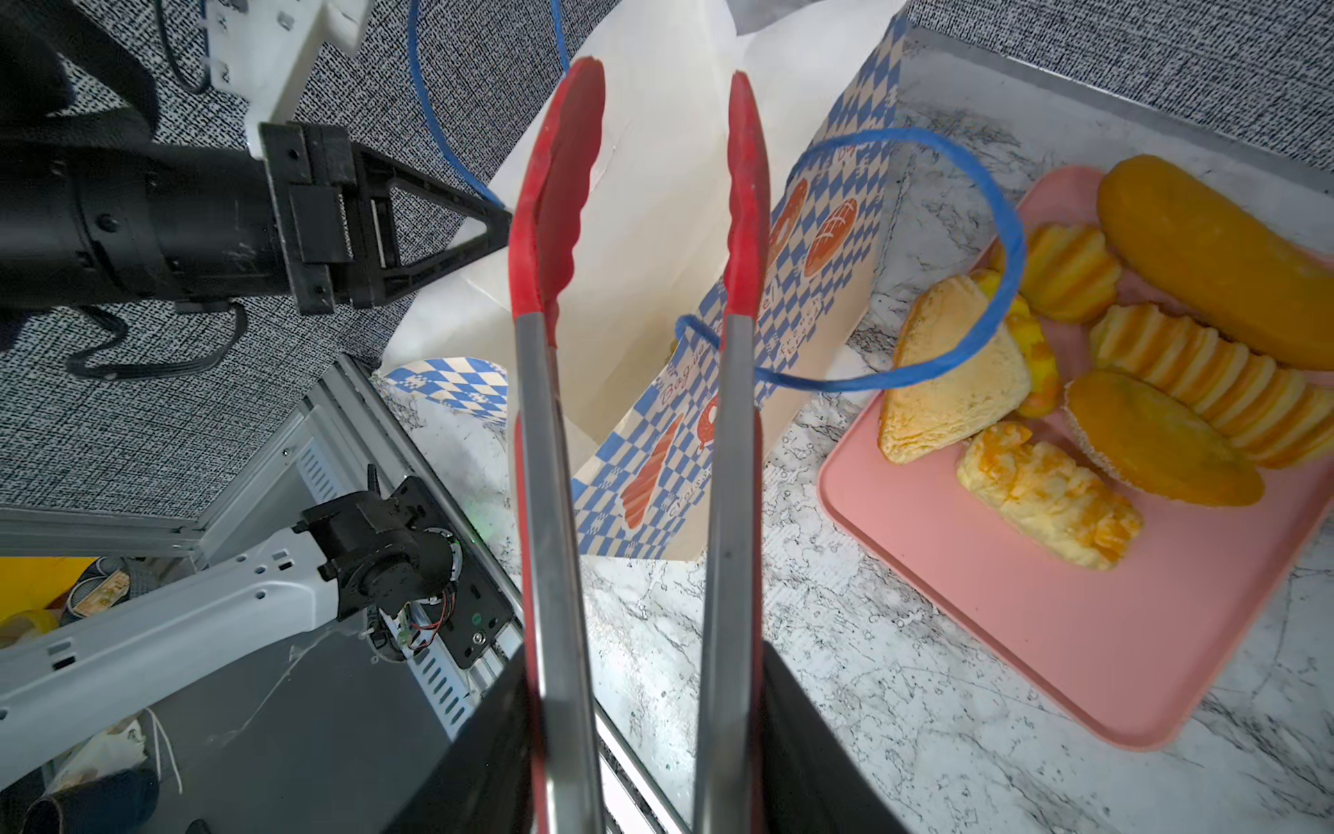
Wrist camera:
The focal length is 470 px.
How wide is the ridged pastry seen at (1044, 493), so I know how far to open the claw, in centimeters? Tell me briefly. It measures about 6.0 cm.
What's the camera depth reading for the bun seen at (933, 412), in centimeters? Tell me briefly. Roughly 37.3 cm.
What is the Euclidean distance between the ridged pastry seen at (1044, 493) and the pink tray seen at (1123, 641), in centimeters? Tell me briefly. Approximately 11.4 cm.
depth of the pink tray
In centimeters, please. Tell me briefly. Around 33.4 cm.
